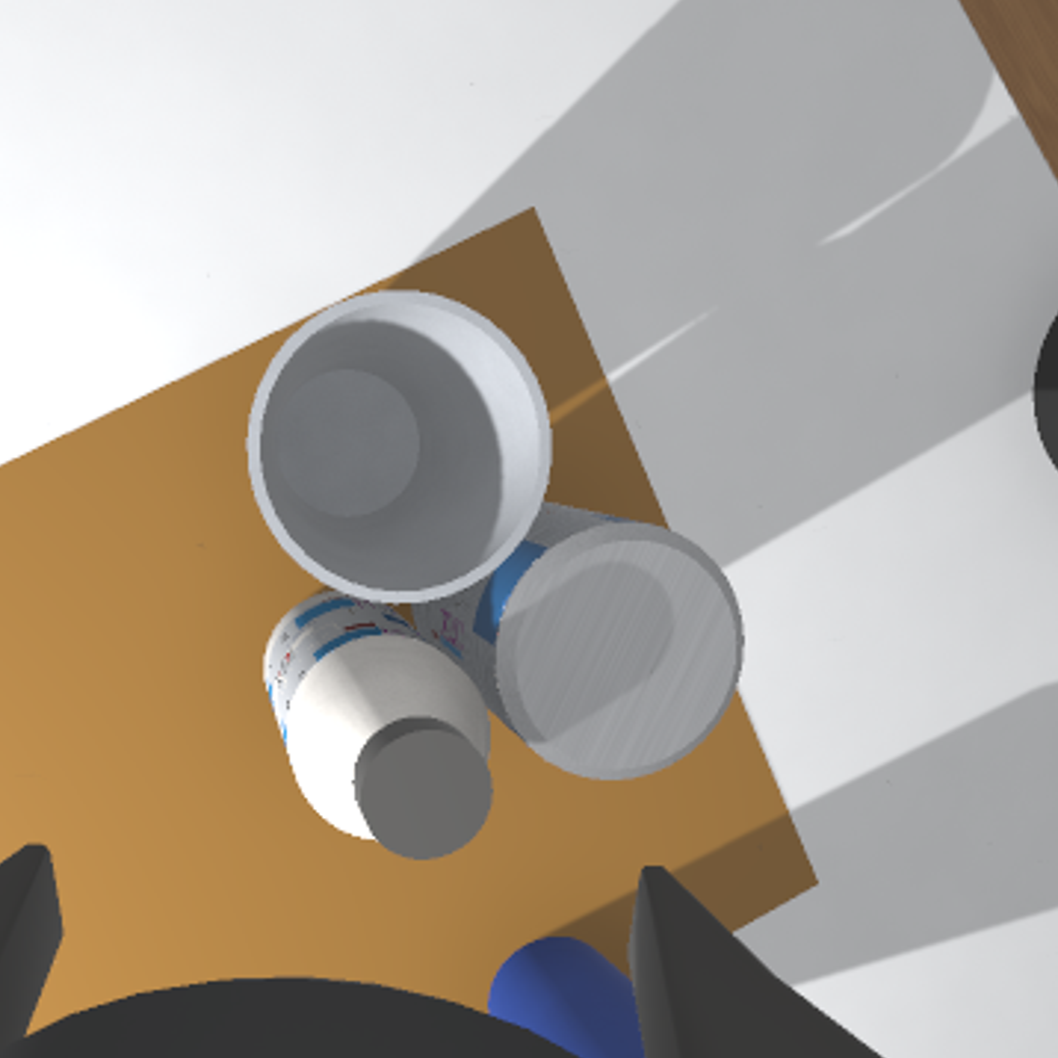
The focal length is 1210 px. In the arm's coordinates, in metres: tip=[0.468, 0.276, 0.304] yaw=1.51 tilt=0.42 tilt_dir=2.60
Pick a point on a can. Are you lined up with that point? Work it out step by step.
Can: at (598, 642)
Where the gripper would land: (251, 628)
Offset right in the picture ≈ 0.078 m
Offset up in the picture ≈ 0.017 m
Picture right, in the arm's axes = (cos(yaw), sin(yaw)) = (cos(1.51), sin(1.51)) = (0.061, 0.998)
Picture up, in the arm's axes = (-sin(yaw), cos(yaw)) = (-0.998, 0.061)
Move = offset right * picture right + offset up * picture up = 0.078 * (0.061, 0.998) + 0.017 * (-0.998, 0.061) = (-0.012, 0.079) m
Goal = tip + move = (0.468, 0.276) + (-0.012, 0.079) = (0.456, 0.355) m
Distance to move = sqrt((-0.012)^2 + 0.079^2) = 0.080 m
Lined up (within 0.02 m)? 0.080 >= 0.02, so no
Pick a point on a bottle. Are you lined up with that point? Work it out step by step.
Bottle: at (379, 725)
Where the gripper would land: (251, 628)
Offset right in the picture ≈ 0.022 m
Offset up in the picture ≈ -0.002 m
Picture right, in the arm's axes = (cos(yaw), sin(yaw)) = (cos(1.51), sin(1.51)) = (0.061, 0.998)
Picture up, in the arm's axes = (-sin(yaw), cos(yaw)) = (-0.998, 0.061)
Move = offset right * picture right + offset up * picture up = 0.022 * (0.061, 0.998) + (-0.002) * (-0.998, 0.061) = (0.003, 0.022) m
Goal = tip + move = (0.468, 0.276) + (0.003, 0.022) = (0.471, 0.298) m
Distance to move = sqrt(0.003^2 + 0.022^2) = 0.022 m
Lined up (within 0.02 m)? 0.022 >= 0.02, so no
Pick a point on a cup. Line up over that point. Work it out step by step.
Cup: at (400, 447)
Where the gripper would land: (251, 628)
Offset right in the picture ≈ 0.047 m
Offset up in the picture ≈ 0.061 m
Picture right, in the arm's axes = (cos(yaw), sin(yaw)) = (cos(1.51), sin(1.51)) = (0.061, 0.998)
Picture up, in the arm's axes = (-sin(yaw), cos(yaw)) = (-0.998, 0.061)
Move = offset right * picture right + offset up * picture up = 0.047 * (0.061, 0.998) + 0.061 * (-0.998, 0.061) = (-0.058, 0.051) m
Goal = tip + move = (0.468, 0.276) + (-0.058, 0.051) = (0.410, 0.327) m
Distance to move = sqrt((-0.058)^2 + 0.051^2) = 0.077 m
Lined up before moving (within 0.02 m)? 0.077 >= 0.02, so no
